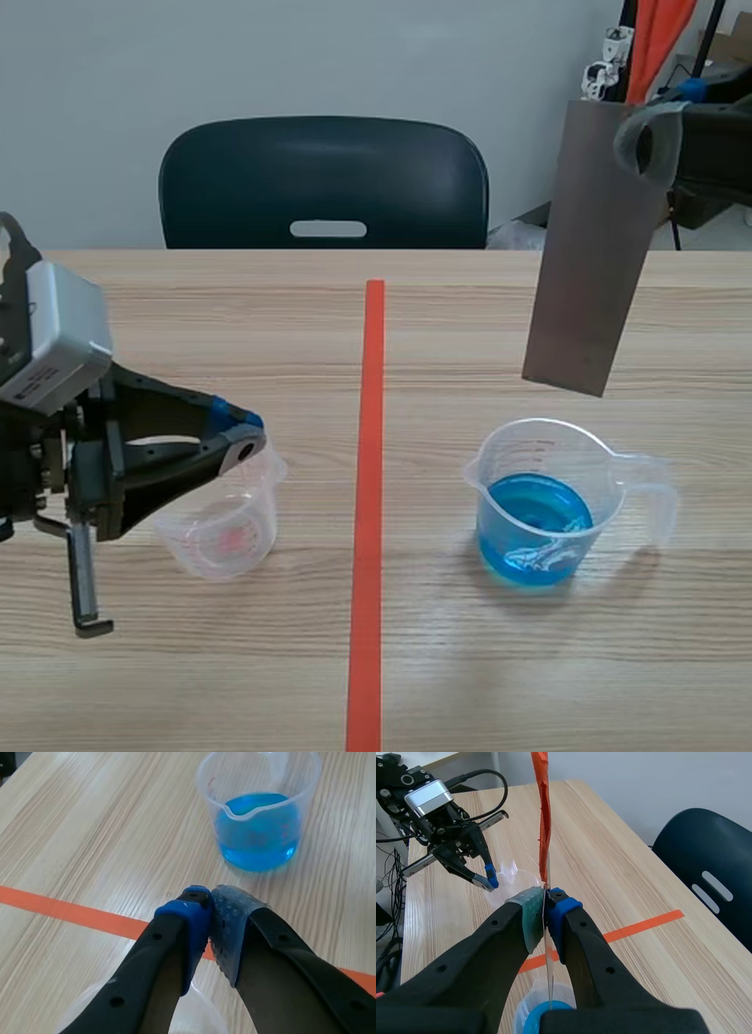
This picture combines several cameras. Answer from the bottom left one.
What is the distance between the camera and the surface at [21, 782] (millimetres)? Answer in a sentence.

The distance from the camera to the surface at [21, 782] is 484 millimeters.

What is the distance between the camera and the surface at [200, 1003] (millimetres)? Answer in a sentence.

The distance from the camera to the surface at [200, 1003] is 247 millimeters.

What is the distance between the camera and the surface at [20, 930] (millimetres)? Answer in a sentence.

The distance from the camera to the surface at [20, 930] is 319 millimeters.

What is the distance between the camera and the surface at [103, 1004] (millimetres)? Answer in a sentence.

The distance from the camera to the surface at [103, 1004] is 62 millimeters.

